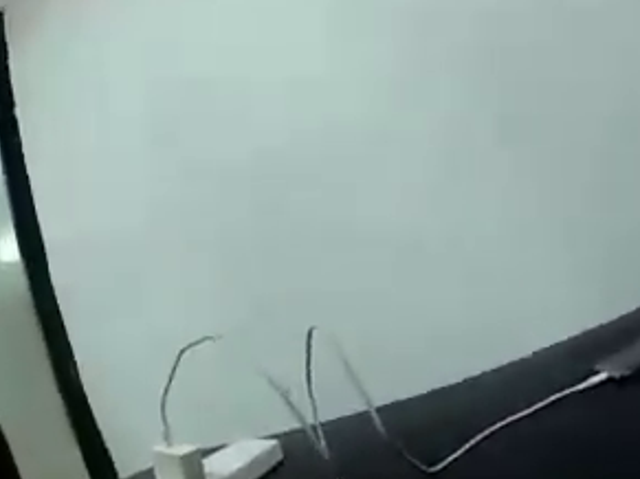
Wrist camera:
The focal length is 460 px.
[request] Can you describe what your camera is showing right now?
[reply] I see a large, plain pale surface filling most of the view, with a dark surface along the bottom right and a dark strip down the left side. Near the bottom there are two small white blocky objects and a thin pale cable, parts of which look faded or broken up. The picture is rather blurry and tilted.
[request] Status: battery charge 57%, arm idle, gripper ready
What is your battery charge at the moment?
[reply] My battery charge is at 57%.
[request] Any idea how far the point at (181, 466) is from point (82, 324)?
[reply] 75.3 centimetres
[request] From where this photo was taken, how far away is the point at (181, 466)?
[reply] 35.9 centimetres
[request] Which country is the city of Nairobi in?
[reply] Kenya
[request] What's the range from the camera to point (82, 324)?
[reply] 97.4 centimetres
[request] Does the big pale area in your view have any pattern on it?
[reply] No, it looks plain
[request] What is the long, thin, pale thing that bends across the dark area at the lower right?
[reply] A cable
